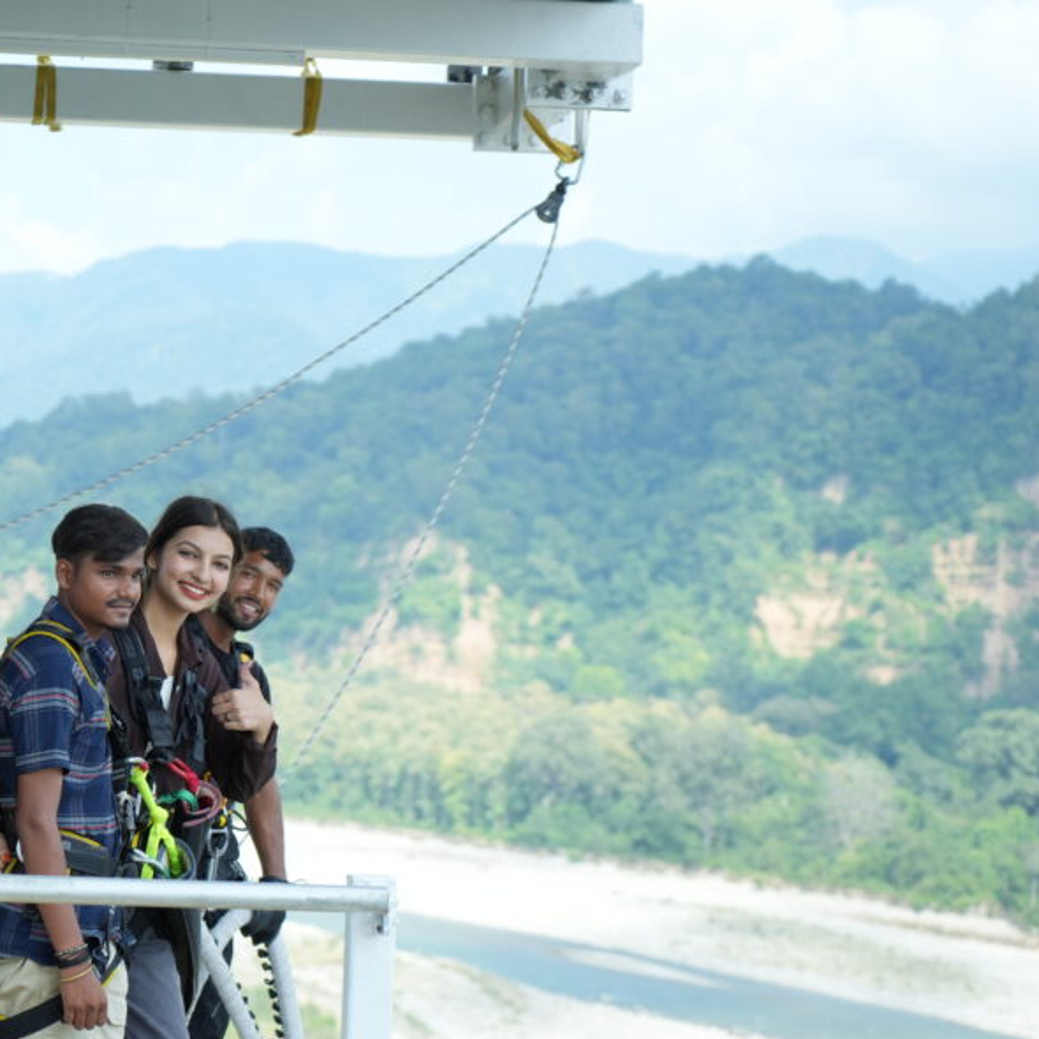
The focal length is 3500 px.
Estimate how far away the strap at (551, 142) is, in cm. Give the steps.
Opposite edges: (523, 116), (583, 157)
Real span ≈ 19.0 cm
Span in the image = √((583 - 523)² + (157 - 116)²) = 73 px
Depth = focal length · real span / span in the image = 3500 · 19.0 / 73 = 911.0 cm
